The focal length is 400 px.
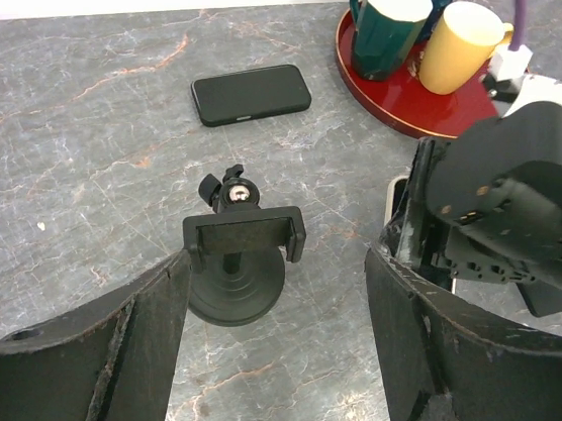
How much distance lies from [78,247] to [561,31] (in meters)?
0.85

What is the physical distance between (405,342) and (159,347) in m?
0.07

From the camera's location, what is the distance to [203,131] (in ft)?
1.63

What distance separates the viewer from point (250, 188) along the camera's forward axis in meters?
0.27

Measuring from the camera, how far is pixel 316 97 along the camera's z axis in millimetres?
547

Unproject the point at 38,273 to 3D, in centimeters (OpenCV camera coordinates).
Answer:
(-24.2, 6.3, 39.3)

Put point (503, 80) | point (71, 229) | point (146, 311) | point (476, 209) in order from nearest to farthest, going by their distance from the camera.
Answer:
point (146, 311) < point (476, 209) < point (503, 80) < point (71, 229)

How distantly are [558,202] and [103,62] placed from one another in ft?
1.78

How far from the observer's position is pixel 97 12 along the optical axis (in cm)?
56.7

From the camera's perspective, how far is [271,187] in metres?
0.47

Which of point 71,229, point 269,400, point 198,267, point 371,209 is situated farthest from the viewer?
point 371,209

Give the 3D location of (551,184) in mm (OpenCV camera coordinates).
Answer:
(112, -11, 162)

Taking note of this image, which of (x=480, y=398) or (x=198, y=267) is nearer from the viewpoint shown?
(x=480, y=398)

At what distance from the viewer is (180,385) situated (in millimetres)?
364

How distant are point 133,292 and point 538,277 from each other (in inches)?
8.86

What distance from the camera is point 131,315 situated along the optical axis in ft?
0.30

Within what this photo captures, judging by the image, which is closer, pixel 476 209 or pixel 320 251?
pixel 476 209

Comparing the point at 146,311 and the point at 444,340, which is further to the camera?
the point at 146,311

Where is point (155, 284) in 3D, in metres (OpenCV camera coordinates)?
(-0.034, 0.020, 0.108)

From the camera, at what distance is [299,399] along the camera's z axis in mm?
372

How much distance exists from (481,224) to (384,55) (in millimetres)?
402

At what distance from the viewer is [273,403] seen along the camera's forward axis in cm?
36.8

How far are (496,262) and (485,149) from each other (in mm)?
145
